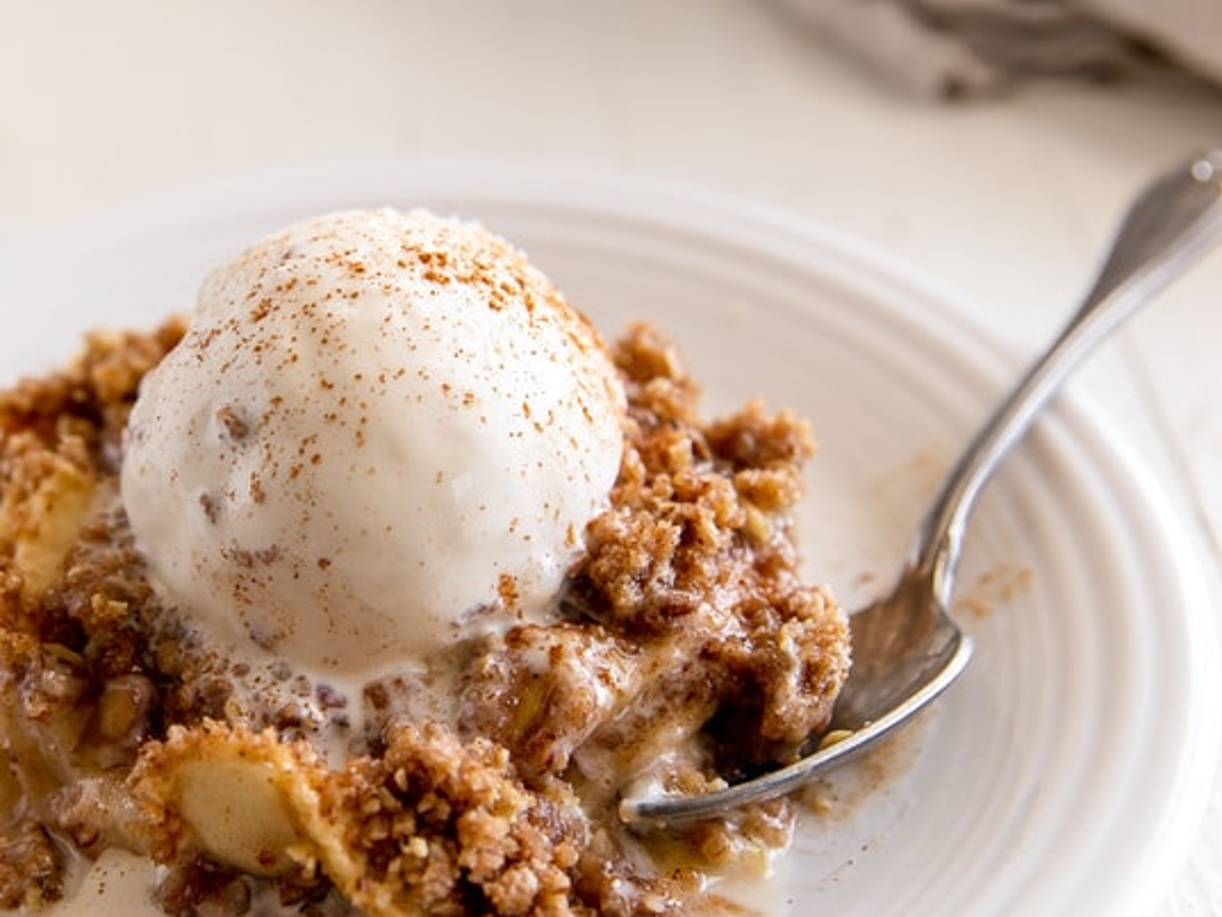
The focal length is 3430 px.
Prompt: Which lies at a shorter distance from the camera: point (x=560, y=674) or point (x=772, y=105)?
Response: point (x=560, y=674)

Prompt: For this image, determine the depth of the scoop of vanilla ice cream located at (x=369, y=442). Round it.
Response: around 15 in

Prompt: Estimate the distance between the camera and point (x=194, y=538). Round it.
Response: around 15 in

Prompt: Camera distance of point (x=581, y=777)? Round it.
Response: around 15 in

Prompt: How far off is point (x=772, y=105) from the scoop of vanilla ice cream located at (x=369, y=442)? Round it.
Response: around 8 in

